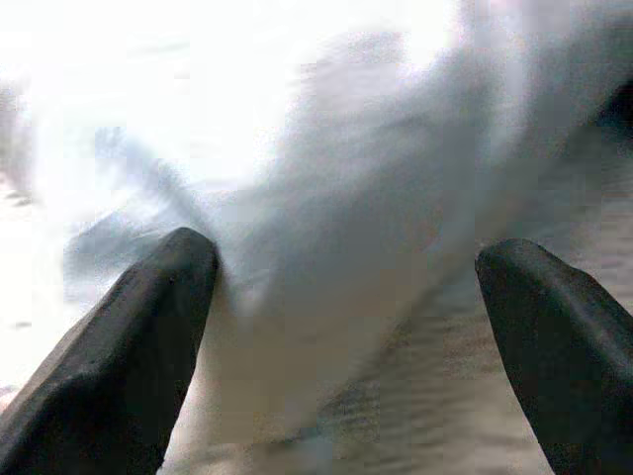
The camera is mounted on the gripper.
the point at [548, 315] camera depth - 7.3 centimetres.
distance camera to the point at [106, 43] - 10.5 centimetres.
the point at [240, 124] camera depth - 9.6 centimetres.
Distance (the point at [548, 315], the point at [330, 146]) - 5.9 centimetres.
line length the point at [292, 76] to the point at [332, 26] - 2.8 centimetres.
the point at [330, 146] range from camera - 10.1 centimetres.
the point at [292, 76] distance to camera - 10.3 centimetres.
